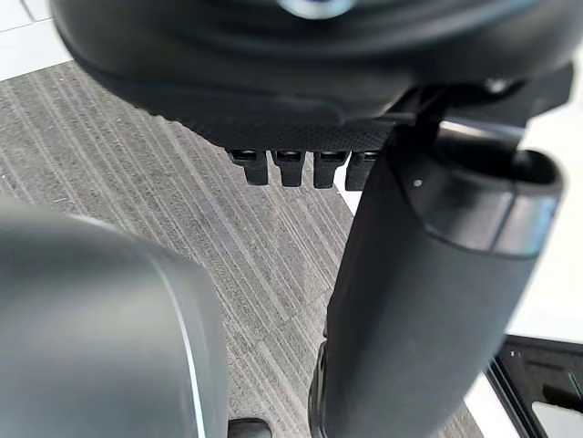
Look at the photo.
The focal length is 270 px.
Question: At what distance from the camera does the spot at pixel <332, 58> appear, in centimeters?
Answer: Roughly 4.2 centimeters from the viewpoint.

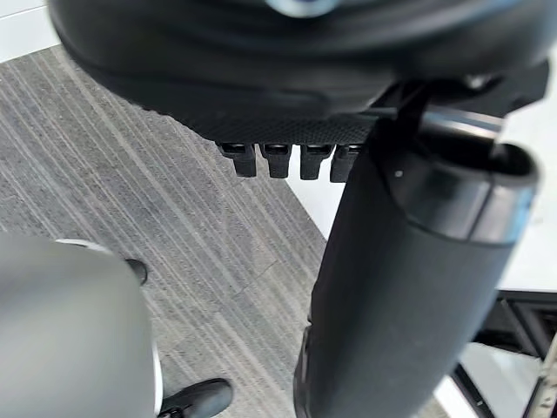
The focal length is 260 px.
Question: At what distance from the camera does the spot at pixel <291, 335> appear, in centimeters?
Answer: Roughly 63.7 centimeters from the viewpoint.

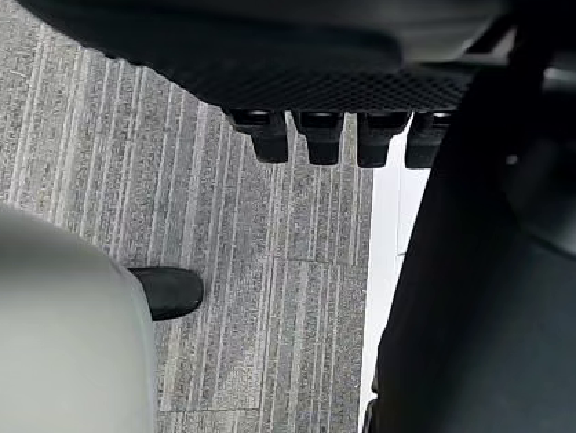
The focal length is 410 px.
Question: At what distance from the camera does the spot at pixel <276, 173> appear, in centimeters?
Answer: Roughly 62.3 centimeters from the viewpoint.

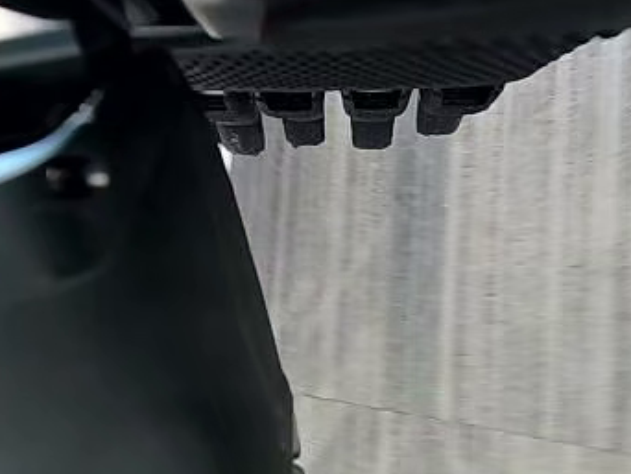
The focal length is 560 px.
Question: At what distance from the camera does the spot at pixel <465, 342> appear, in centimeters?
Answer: Roughly 62.6 centimeters from the viewpoint.

